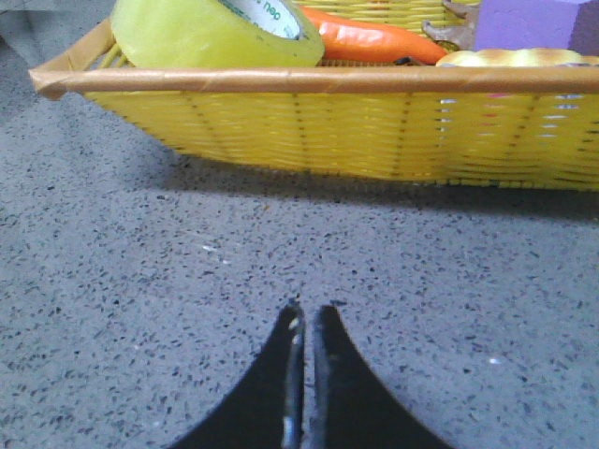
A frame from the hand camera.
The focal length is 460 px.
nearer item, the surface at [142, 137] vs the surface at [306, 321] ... surface at [306, 321]
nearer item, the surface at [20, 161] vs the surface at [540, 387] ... surface at [540, 387]
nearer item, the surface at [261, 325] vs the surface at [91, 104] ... surface at [261, 325]
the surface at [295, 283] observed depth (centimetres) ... 18.5
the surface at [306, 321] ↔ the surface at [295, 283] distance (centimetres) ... 8.3
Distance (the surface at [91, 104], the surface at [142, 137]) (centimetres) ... 7.3
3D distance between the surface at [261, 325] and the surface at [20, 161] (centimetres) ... 19.0
